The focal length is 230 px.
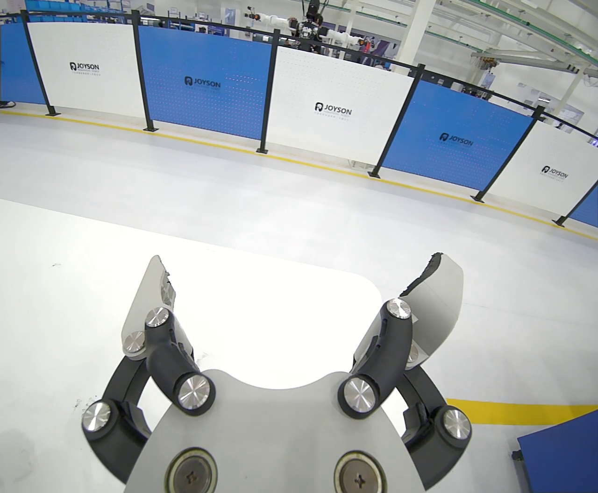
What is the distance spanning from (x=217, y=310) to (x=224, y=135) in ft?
8.43

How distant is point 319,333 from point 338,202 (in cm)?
179.4

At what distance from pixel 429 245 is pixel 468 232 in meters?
0.64

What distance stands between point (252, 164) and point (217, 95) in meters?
0.81

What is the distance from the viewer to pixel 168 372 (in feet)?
0.23

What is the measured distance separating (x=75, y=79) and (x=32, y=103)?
2.476 ft

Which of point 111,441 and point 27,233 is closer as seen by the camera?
point 111,441

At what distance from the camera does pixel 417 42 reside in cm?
193.5

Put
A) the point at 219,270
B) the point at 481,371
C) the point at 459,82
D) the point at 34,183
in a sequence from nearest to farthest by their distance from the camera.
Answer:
1. the point at 219,270
2. the point at 481,371
3. the point at 34,183
4. the point at 459,82

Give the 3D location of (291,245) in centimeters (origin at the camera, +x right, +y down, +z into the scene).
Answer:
(8.1, 1.3, 156.5)

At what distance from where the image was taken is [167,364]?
0.07m

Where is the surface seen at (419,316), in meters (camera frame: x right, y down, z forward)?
(0.056, 0.028, 0.085)

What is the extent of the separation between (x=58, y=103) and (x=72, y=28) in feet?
2.96

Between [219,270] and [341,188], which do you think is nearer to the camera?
[219,270]

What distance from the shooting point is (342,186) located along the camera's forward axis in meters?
2.23

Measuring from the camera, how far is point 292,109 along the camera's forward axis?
2227 millimetres

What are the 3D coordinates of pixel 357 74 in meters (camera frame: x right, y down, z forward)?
(0.751, -1.599, 1.980)

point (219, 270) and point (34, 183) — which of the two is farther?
point (34, 183)

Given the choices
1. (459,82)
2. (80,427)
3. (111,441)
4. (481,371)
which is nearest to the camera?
(111,441)

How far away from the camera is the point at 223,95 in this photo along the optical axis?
2243 millimetres

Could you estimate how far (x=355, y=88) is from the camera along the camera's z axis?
6.704 ft

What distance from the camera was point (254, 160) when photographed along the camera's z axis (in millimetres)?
2357

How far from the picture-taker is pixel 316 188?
6.982 feet
